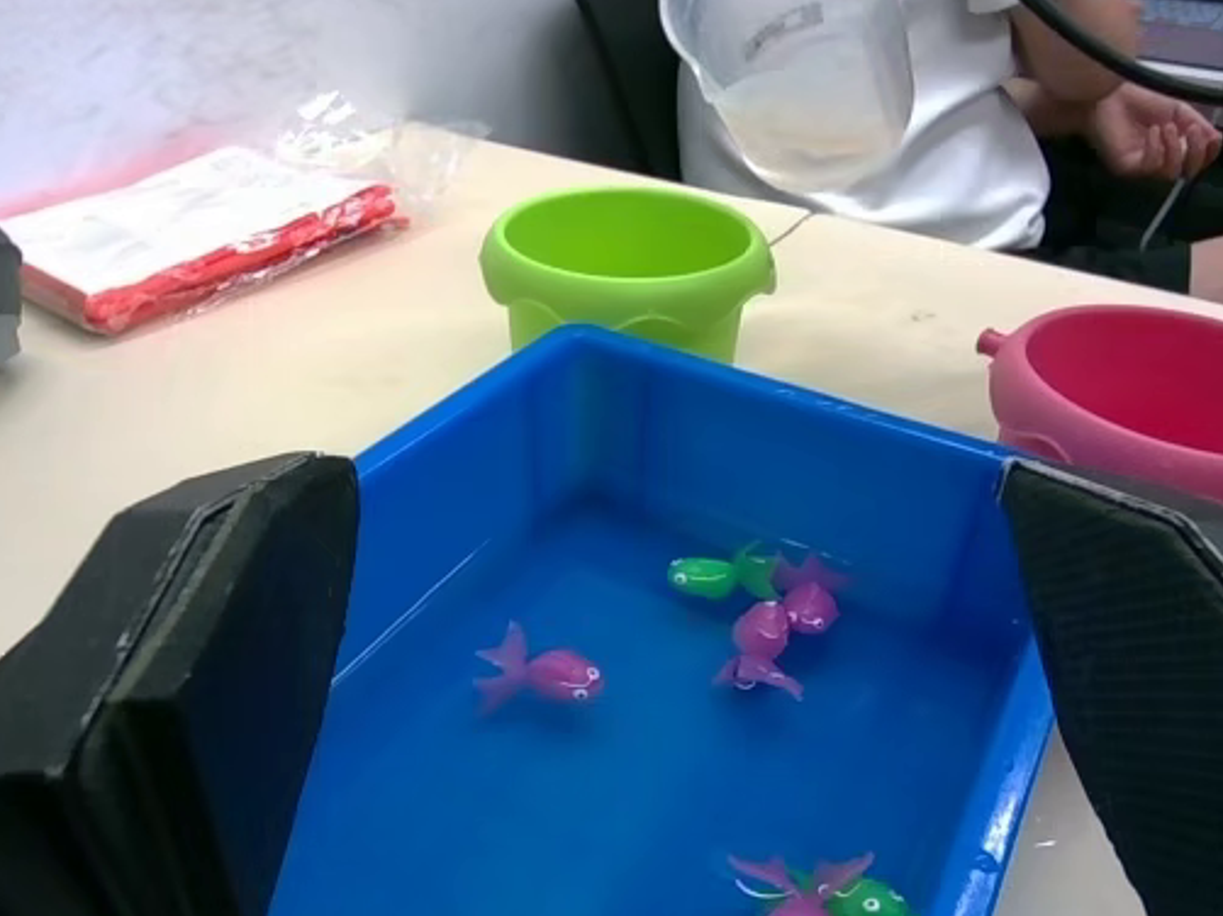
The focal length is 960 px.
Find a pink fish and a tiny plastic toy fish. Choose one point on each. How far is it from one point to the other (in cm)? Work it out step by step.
Pink fish: pixel (561, 673), depth ≈ 28.8 cm
Tiny plastic toy fish: pixel (761, 634), depth ≈ 29.4 cm
Difference across the image ≈ 6.2 cm
Depth difference = 29.4 - 28.8 = 0.6 cm
Distance = √(difference across the image² + depth difference²) = √(6.2² + 0.6²) = 6.2 cm
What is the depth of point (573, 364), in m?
0.332
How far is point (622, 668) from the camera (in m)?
0.302
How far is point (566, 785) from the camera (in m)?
0.267
